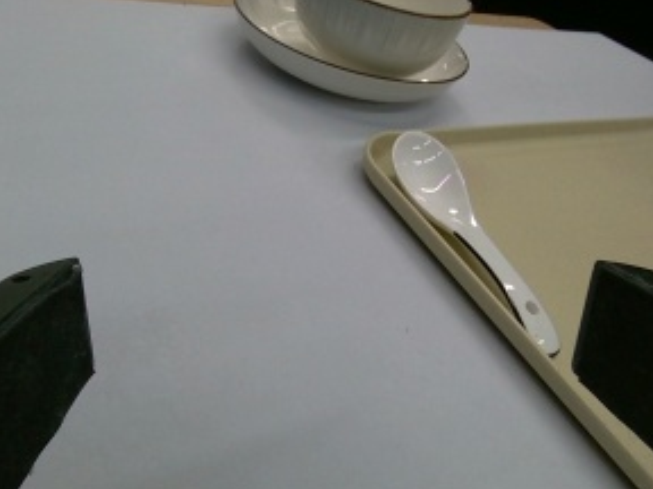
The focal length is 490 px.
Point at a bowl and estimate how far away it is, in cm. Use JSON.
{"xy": [388, 32], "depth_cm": 28.9}
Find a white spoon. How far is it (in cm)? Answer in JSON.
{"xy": [427, 166], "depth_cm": 26.6}
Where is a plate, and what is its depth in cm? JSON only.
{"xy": [393, 91], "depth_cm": 31.9}
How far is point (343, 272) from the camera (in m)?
0.221
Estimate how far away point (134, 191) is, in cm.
23.1
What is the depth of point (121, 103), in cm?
28.1
